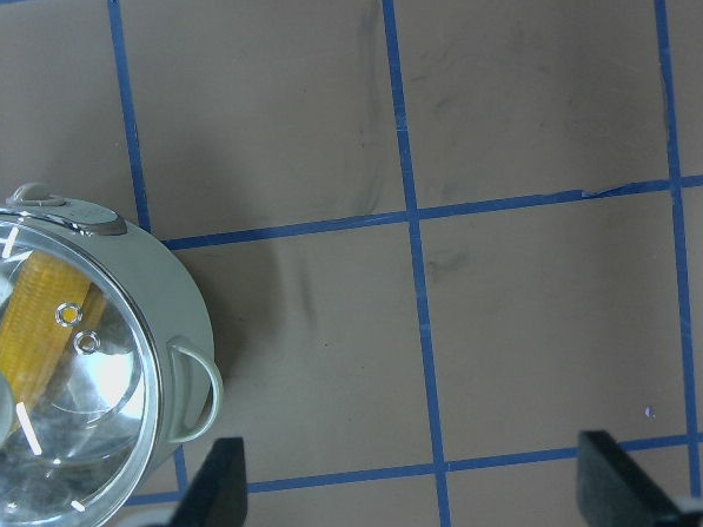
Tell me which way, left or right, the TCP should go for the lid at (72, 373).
That's left.
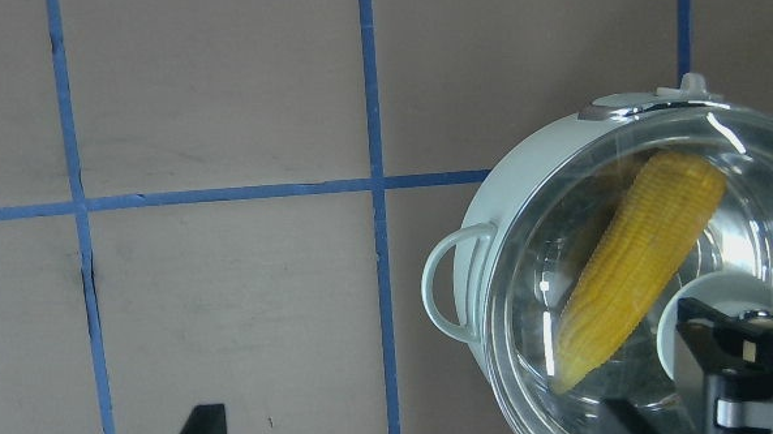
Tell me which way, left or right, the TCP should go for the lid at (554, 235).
That's right.
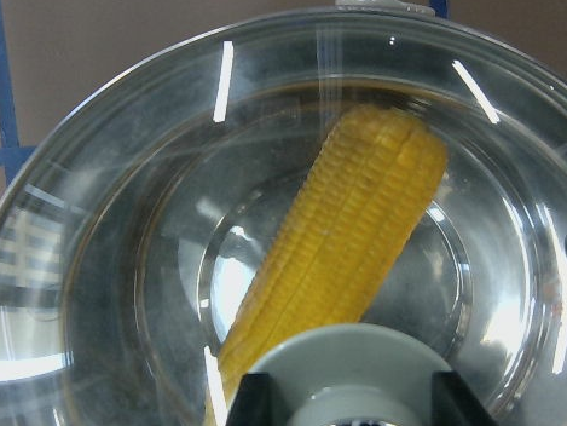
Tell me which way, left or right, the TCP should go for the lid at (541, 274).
That's right.
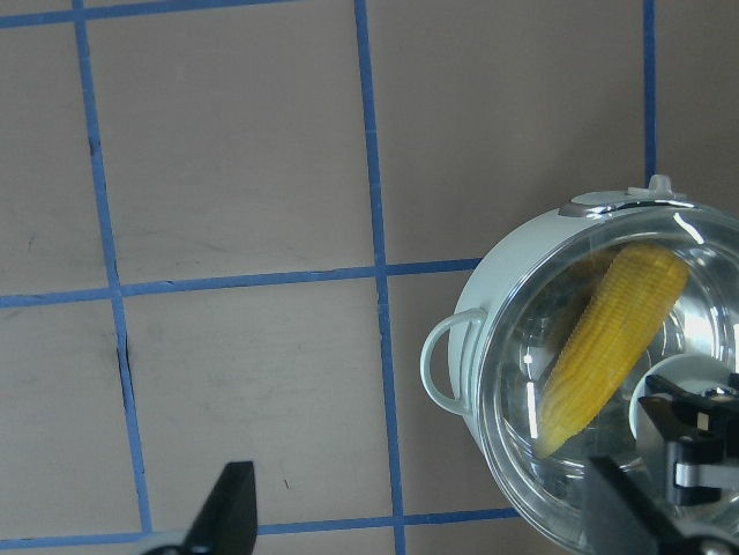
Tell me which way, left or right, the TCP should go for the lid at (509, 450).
That's right.
